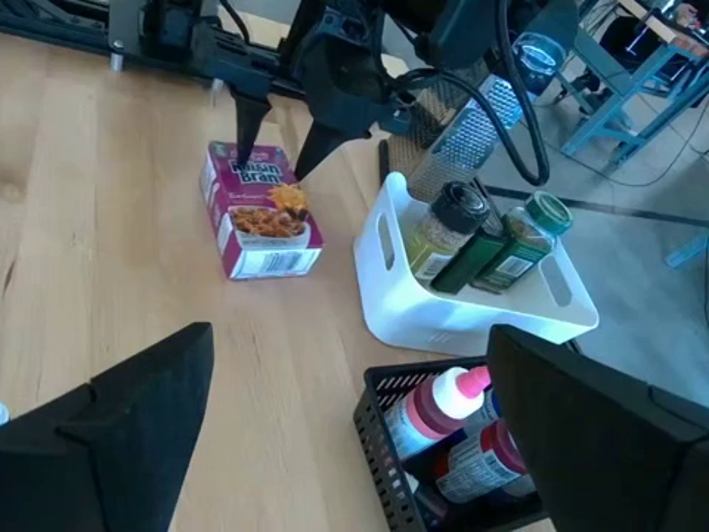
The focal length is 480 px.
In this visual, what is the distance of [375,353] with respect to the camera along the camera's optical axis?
40.3 centimetres

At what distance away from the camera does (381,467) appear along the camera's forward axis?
31.4 centimetres

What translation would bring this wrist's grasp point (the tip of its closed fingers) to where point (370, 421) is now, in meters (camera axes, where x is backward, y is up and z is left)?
(-0.214, -0.086, -0.009)

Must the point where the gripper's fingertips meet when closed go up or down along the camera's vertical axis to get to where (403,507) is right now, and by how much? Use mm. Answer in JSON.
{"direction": "down", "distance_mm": 129}

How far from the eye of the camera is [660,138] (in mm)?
4400

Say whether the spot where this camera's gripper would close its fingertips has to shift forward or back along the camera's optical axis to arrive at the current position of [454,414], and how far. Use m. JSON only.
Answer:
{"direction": "forward", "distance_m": 0.177}

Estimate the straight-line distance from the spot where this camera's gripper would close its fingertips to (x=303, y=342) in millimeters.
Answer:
272

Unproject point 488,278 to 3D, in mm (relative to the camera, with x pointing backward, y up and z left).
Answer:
(-482, -12, -129)

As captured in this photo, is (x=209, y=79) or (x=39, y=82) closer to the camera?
(x=39, y=82)

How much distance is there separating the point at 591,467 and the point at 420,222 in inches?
13.55

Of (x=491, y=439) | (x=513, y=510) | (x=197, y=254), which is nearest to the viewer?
(x=491, y=439)

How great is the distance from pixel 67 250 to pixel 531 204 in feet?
1.290

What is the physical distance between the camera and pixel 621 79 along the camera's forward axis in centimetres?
303.1

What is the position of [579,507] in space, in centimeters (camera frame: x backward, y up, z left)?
(-8.1, -3.9, -3.6)

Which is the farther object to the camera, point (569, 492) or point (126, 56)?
point (126, 56)

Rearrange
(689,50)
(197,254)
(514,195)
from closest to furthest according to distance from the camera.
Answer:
(197,254), (514,195), (689,50)

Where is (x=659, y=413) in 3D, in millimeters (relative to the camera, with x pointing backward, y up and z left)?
(-70, -20, -42)

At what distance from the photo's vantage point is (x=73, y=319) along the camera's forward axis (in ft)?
0.981

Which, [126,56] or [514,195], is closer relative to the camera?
[126,56]

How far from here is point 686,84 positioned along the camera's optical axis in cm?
327.1

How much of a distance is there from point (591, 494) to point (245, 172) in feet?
1.188

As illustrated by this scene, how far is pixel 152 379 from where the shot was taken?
7.4cm

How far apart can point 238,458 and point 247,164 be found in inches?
9.09

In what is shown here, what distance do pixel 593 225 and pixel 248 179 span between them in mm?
2820

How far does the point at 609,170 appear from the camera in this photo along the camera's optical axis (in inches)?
136.22

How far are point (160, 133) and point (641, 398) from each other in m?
0.456

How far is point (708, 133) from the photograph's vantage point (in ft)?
15.075
